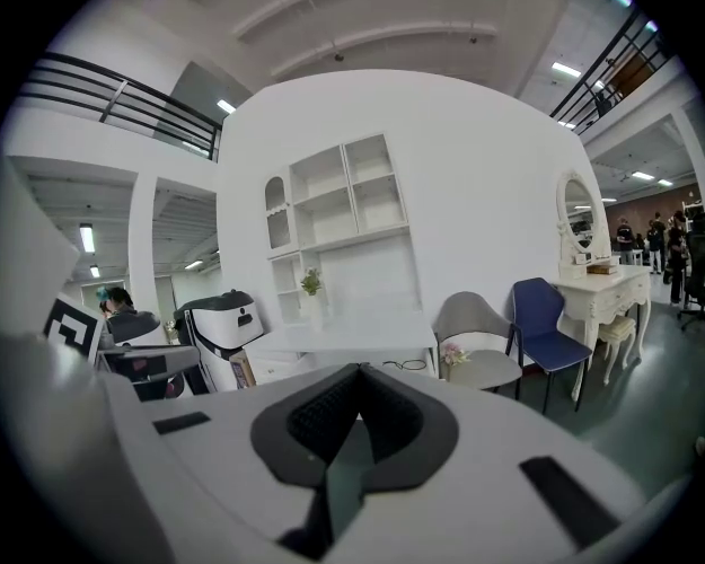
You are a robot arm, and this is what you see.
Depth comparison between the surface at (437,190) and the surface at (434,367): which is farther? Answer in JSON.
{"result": "surface at (437,190)"}
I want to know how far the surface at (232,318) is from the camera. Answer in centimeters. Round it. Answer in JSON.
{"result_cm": 113}
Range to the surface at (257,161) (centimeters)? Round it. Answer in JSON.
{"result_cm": 140}
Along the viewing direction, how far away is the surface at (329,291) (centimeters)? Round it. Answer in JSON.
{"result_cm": 133}
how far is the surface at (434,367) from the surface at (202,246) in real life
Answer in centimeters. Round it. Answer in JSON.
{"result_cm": 501}
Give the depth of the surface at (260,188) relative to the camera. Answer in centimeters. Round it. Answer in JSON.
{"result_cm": 115}
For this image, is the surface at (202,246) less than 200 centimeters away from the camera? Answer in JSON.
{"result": false}
